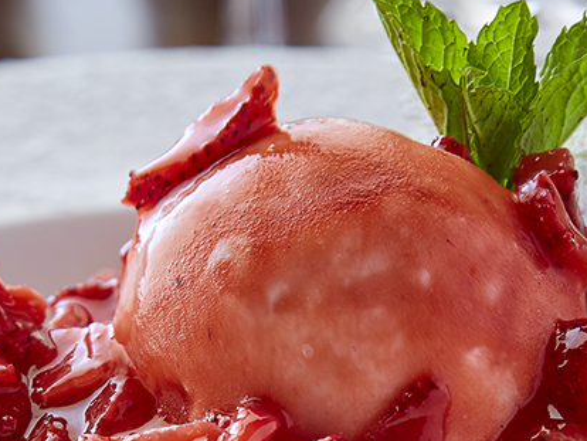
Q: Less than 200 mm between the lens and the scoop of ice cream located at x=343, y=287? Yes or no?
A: no
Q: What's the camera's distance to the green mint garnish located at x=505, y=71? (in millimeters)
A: 328 mm
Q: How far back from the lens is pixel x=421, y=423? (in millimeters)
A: 309 mm
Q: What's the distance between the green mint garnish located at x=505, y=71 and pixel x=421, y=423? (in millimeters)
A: 53 mm
